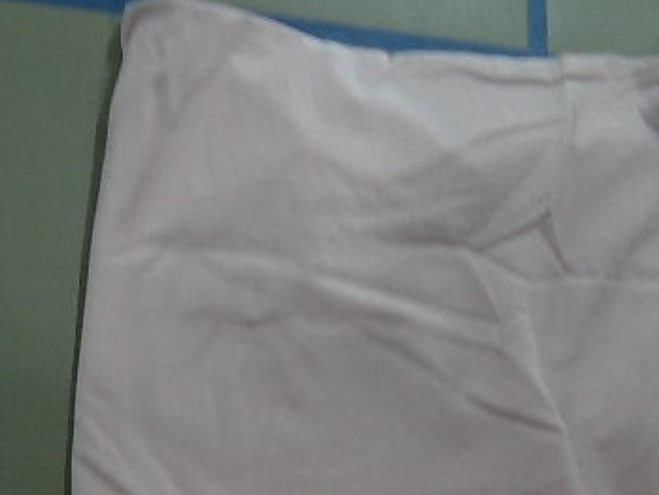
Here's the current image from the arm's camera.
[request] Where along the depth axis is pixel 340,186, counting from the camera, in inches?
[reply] 15.1 in
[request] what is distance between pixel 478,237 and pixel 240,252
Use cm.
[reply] 10.6 cm
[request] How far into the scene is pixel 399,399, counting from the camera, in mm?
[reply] 364 mm
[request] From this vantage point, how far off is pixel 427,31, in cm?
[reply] 41.3 cm
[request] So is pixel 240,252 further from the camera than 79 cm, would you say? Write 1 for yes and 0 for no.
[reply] 0
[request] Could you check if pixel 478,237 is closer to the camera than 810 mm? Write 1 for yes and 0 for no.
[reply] 1
